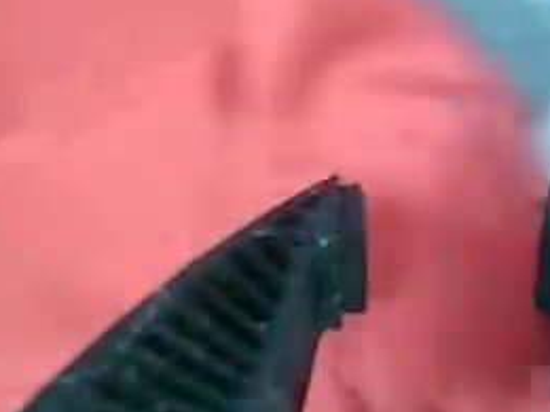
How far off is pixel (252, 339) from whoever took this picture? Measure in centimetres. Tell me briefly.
It's roughly 10.6cm from the lens.
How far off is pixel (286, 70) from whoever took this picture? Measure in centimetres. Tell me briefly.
Around 15.5cm.
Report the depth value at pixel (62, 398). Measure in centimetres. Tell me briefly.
Around 9.7cm.
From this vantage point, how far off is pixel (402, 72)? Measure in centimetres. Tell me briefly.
About 15.3cm from the camera.
